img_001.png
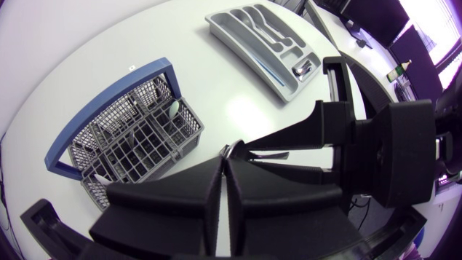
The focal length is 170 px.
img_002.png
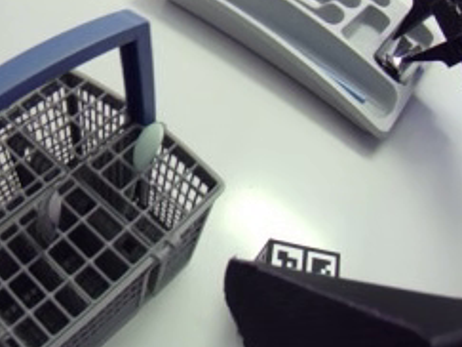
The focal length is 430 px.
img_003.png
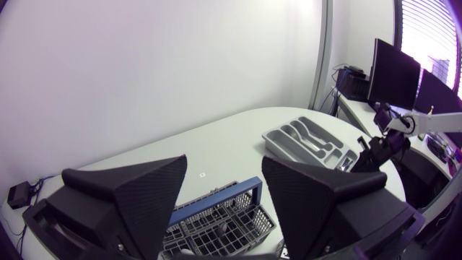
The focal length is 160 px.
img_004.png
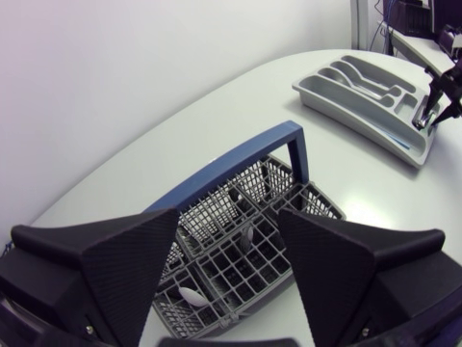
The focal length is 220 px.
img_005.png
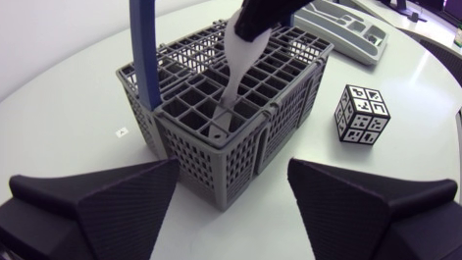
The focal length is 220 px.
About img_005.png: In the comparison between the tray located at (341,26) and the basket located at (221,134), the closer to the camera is the basket.
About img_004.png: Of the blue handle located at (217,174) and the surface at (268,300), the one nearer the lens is the blue handle located at (217,174).
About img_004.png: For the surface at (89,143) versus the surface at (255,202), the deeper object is the surface at (89,143).
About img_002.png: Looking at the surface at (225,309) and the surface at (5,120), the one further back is the surface at (225,309).
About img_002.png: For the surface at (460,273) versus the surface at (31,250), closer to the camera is the surface at (31,250).
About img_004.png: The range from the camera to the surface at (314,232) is 7.2 centimetres.
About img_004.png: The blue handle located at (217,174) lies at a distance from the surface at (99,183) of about 50.7 centimetres.
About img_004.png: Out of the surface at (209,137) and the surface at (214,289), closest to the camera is the surface at (214,289).
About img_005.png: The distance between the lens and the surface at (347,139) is 28.8 centimetres.
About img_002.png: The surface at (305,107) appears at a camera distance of 49.0 centimetres.
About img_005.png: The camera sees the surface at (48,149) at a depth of 26.8 centimetres.
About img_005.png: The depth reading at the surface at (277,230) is 21.7 centimetres.
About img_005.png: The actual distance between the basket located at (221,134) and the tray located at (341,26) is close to 51.8 centimetres.
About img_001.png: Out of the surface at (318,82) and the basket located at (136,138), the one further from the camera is the surface at (318,82).
